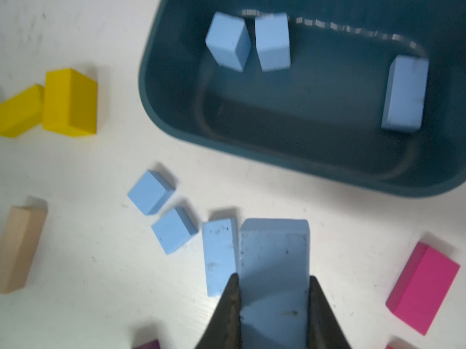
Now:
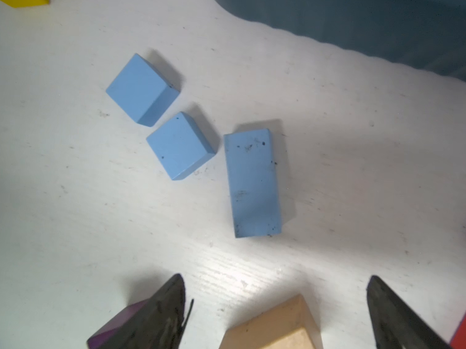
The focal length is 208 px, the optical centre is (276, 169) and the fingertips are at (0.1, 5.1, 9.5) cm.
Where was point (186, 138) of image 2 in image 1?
[176, 225]
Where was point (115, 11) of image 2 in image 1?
[136, 138]
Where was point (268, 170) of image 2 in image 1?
[230, 248]
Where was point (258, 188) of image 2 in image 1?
[223, 261]
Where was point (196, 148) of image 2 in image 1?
[183, 232]
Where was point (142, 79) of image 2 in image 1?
[150, 187]
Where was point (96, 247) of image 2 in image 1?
[113, 302]
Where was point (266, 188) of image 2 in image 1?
[228, 261]
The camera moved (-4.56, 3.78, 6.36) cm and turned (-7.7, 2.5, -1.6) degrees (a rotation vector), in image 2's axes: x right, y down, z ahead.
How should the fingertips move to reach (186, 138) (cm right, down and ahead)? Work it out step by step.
In image 1: (176, 225)
Lens distortion: small, but non-square pixels can throw off triangulation
Depth by eye ~ 12.7 cm
Right of the camera = (x - centre x) * depth / focal length = (186 - 276) * 12.7 / 208 = -5.5 cm
Down from the camera = (y - centre y) * depth / focal length = (138 - 169) * 12.7 / 208 = -1.9 cm
Offset = (right, down, depth) - fingertips = (-5.5, -1.9, 12.7) - (0.1, 5.1, 9.5) = (-5.6, -7.0, 3.2) cm
Between the fingers? no
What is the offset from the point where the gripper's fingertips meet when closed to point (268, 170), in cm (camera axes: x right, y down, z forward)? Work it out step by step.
In image 1: (230, 248)
Lens distortion: small
Corrected for the turn = (230, 248) rotated by (7.7, -2.5, 1.6) degrees = (221, 217)
Parallax in x = 221 - 268 = -47 px
Pixels from centre = 221 - 276 = -55 px
Depth = (focal length * move right - pixels from centre * move ahead) / parallax = (208 * (-4.56) - (-55) * 6.36) / (-47) = (-948.48 - (-349.8)) / (-47) = -598.68 / (-47) = 12.7 cm
Right of the camera = (x - centre x) * depth / focal length = (268 - 276) * 12.7 / 208 = -0.5 cm
Down from the camera = (y - centre y) * depth / focal length = (170 - 169) * 12.7 / 208 = 0.1 cm
Offset = (right, down, depth) - fingertips = (-0.5, 0.1, 12.7) - (0.1, 5.1, 9.5) = (-0.6, -5.0, 3.2) cm
Between the fingers? no
